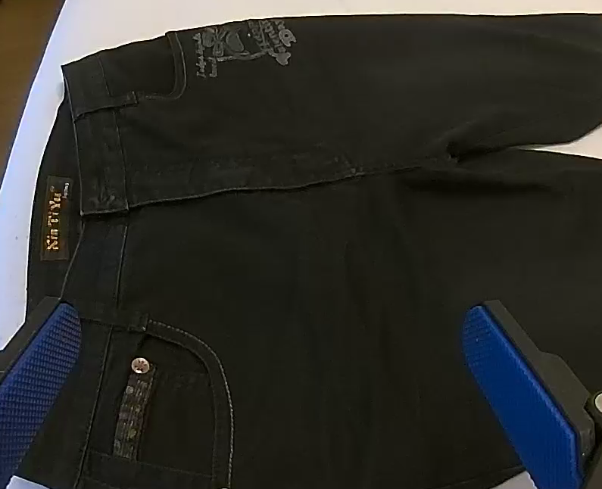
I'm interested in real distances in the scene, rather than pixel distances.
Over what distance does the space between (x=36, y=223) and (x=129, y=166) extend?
89 millimetres

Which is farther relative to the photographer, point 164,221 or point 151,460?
point 164,221

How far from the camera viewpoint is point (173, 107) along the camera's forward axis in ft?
1.30

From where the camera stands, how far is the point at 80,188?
34.0cm

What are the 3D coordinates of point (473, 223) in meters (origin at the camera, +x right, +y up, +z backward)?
(0.139, 0.014, -0.364)

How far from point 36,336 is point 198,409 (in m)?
0.19

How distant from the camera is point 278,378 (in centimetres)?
28.6

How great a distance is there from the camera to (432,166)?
384 millimetres

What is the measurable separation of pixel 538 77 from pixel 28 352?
0.57 m

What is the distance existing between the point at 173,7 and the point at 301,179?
319 mm

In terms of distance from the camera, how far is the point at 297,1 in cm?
53.6

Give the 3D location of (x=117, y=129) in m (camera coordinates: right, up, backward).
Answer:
(-0.156, 0.096, -0.371)

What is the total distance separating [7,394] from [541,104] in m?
0.53

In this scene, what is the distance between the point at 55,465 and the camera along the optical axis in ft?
0.74

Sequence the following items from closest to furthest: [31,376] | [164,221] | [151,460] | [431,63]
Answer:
1. [31,376]
2. [151,460]
3. [164,221]
4. [431,63]

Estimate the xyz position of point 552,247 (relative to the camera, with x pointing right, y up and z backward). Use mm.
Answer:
(212, -10, -358)

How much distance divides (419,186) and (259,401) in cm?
21.2

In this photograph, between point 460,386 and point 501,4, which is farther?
point 501,4

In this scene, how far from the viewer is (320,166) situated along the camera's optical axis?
0.38 m

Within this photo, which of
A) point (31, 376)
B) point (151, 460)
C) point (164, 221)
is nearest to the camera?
point (31, 376)

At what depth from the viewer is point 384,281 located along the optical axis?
12.99 inches

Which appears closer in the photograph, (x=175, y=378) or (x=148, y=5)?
(x=175, y=378)

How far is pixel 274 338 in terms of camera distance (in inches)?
11.81
